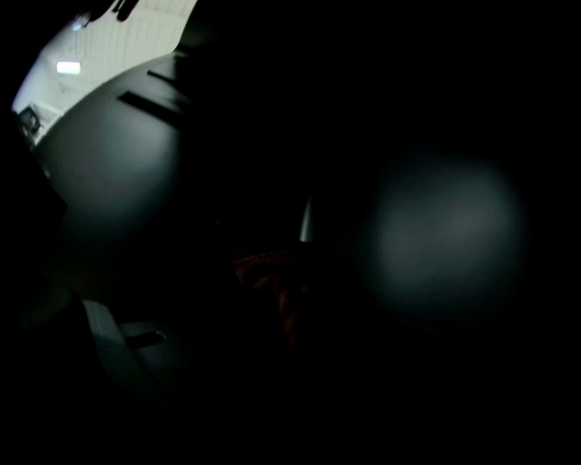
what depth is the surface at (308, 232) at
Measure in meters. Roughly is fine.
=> 0.15
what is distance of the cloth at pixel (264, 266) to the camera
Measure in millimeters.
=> 100
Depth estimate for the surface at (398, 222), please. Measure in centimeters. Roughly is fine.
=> 9
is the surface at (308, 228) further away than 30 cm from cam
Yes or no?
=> No
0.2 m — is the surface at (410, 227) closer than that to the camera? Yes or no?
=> Yes
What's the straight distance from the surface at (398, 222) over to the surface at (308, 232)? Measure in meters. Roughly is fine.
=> 0.09
